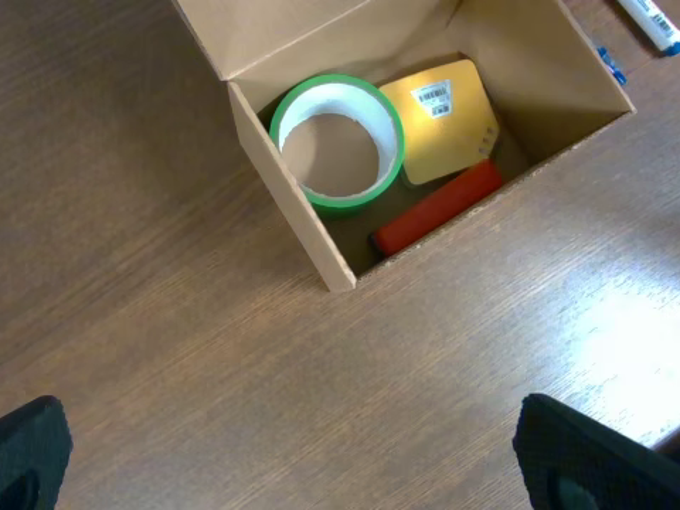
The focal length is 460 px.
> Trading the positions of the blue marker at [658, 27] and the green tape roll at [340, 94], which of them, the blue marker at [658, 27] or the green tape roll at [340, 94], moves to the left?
the blue marker
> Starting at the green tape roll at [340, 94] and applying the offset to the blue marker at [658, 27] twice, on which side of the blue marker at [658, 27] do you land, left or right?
right
